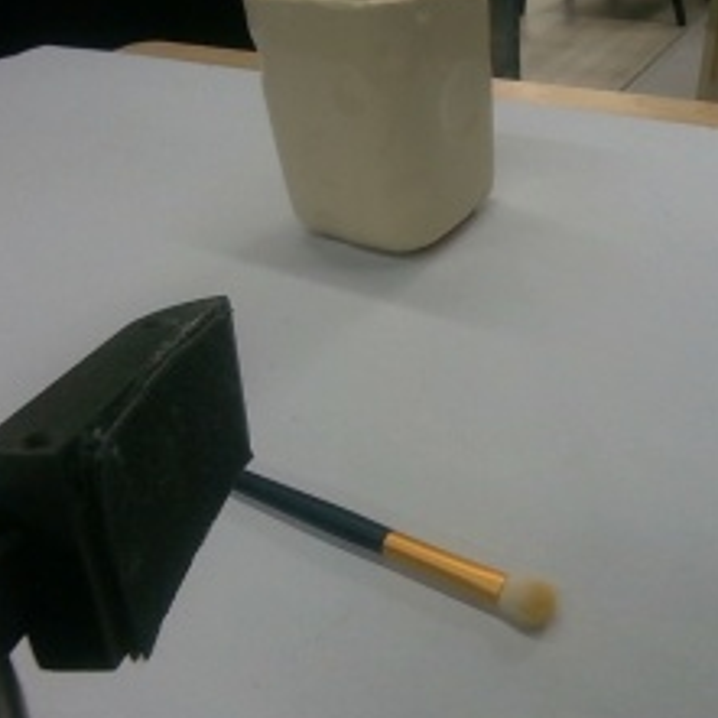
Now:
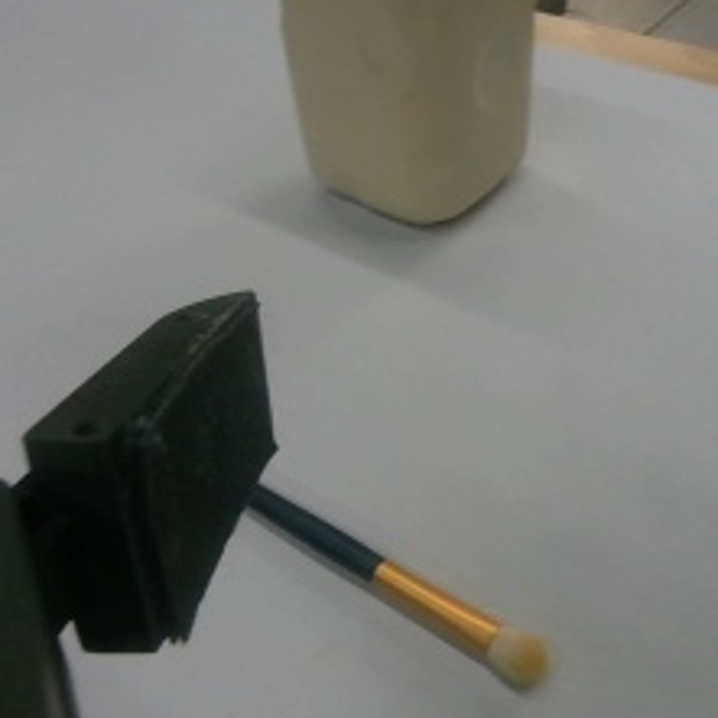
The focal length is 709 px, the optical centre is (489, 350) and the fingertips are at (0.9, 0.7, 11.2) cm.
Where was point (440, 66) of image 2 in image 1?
[409, 100]
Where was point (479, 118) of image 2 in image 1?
[446, 149]
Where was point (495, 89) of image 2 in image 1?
[459, 120]
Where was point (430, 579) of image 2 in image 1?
[437, 543]
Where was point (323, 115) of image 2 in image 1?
[304, 158]
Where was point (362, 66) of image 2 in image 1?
[338, 108]
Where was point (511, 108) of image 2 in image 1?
[477, 141]
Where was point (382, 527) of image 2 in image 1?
[385, 506]
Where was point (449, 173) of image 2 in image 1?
[423, 201]
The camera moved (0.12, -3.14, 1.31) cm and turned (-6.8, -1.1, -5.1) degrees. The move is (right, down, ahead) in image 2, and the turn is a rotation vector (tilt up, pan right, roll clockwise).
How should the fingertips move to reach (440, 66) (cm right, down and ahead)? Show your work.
In image 1: (409, 100)
Lens distortion: small
Without the rotation = (409, 100) rotated by (6.8, 1.1, 5.1) degrees = (446, -5)
Shift in y = -5 − 66 = -71 px
Pixels from centre = -5 − 350 = -355 px
Depth = (focal length × move down − pixels from centre × move ahead) ÷ shift = (709 × (-3.14) − (-355) × 1.31) ÷ (-71) = (-2226.26 − (-465.05)) ÷ (-71) = -1761.21 ÷ (-71) = 24.8 cm
Right of the camera = (x − centre x) × depth ÷ focal length = (440 − 489) × 24.8 ÷ 709 = -1.7 cm
Down from the camera = (y − centre y) × depth ÷ focal length = (66 − 350) × 24.8 ÷ 709 = -9.9 cm
From the fingertips = (right, down, depth) − fingertips = (-1.7, -9.9, 24.8) − (0.9, 0.7, 11.2) = (-2.6, -10.6, 13.6) cm
Between the fingers? no
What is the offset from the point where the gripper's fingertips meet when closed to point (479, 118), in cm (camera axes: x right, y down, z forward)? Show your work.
In image 1: (446, 149)
Lens distortion: small
Without the rotation = (446, 149) rotated by (6.8, 1.1, 5.1) degrees = (481, 52)
Shift in y = 52 − 118 = -66 px
Pixels from centre = 52 − 350 = -298 px
Depth = (focal length × move down − pixels from centre × move ahead) ÷ shift = (709 × (-3.14) − (-298) × 1.31) ÷ (-66) = (-2226.26 − (-390.38)) ÷ (-66) = -1835.88 ÷ (-66) = 27.8 cm
Right of the camera = (x − centre x) × depth ÷ focal length = (479 − 489) × 27.8 ÷ 709 = -0.4 cm
Down from the camera = (y − centre y) × depth ÷ focal length = (118 − 350) × 27.8 ÷ 709 = -9.1 cm
From the fingertips = (right, down, depth) − fingertips = (-0.4, -9.1, 27.8) − (0.9, 0.7, 11.2) = (-1.3, -9.8, 16.6) cm
Between the fingers? no
